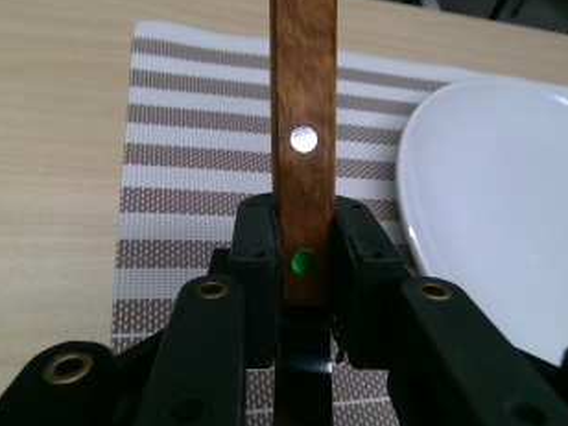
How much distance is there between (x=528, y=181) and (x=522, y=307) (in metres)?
0.075

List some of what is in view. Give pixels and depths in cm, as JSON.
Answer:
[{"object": "white plate", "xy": [522, 211], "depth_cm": 20.1}, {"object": "striped mat", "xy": [190, 155], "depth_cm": 17.0}]

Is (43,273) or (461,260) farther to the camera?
(461,260)

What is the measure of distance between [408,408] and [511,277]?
0.429ft

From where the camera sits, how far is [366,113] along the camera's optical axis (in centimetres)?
21.6

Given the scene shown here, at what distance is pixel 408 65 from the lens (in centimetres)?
25.0

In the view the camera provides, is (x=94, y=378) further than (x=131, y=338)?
No

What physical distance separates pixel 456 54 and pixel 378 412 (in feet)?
0.782

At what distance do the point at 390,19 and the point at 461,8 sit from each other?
1.734m

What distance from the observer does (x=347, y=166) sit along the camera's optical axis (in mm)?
191

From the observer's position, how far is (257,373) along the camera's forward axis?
0.117 meters

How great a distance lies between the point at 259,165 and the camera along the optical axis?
17.8 centimetres

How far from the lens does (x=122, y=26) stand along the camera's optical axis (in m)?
0.201

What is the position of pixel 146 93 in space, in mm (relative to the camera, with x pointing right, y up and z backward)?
(-64, 55, -182)

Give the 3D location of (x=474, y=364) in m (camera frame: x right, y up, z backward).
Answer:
(0.026, -0.021, -0.056)

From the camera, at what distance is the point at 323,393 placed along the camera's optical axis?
88mm

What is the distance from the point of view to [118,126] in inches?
6.63

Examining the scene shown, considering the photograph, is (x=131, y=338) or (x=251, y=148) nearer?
(x=131, y=338)
